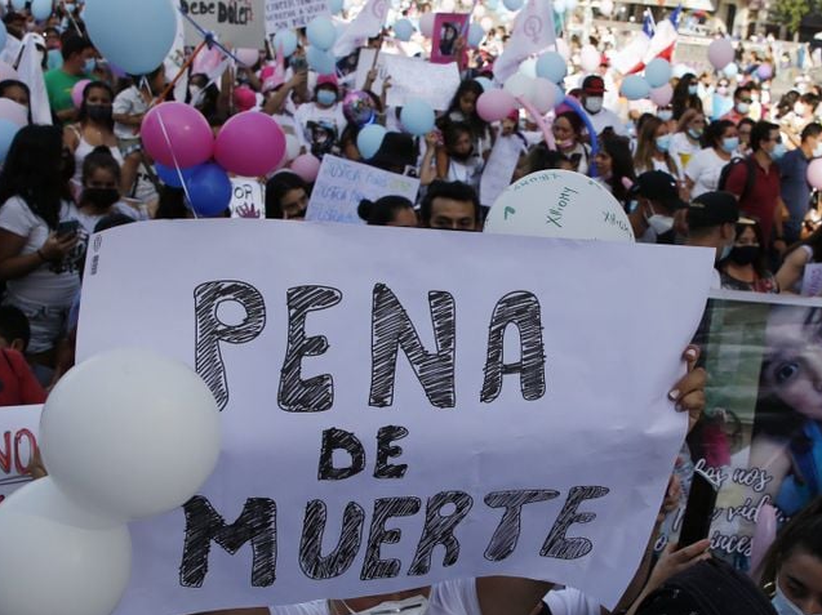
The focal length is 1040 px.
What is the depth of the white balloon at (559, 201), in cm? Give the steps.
Edges: (484, 223), (634, 234)
Physical size ~ 36.0 cm
Apparent size = sqrt((634 - 484)**2 + (234 - 223)**2) = 150 px
Depth = focal length * physical size / apparent size = 1040 * 36.0 / 150 = 249.6 cm
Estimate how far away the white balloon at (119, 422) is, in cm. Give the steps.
Edges: (38, 435), (221, 435)
Physical size ~ 26.8 cm
Apparent size = 221 - 38 = 183 px
Depth = focal length * physical size / apparent size = 1040 * 26.8 / 183 = 152.3 cm
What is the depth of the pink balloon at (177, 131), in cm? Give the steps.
Edges: (140, 135), (213, 135)
Physical size ~ 30.2 cm
Apparent size = 213 - 140 = 73 px
Depth = focal length * physical size / apparent size = 1040 * 30.2 / 73 = 430.2 cm
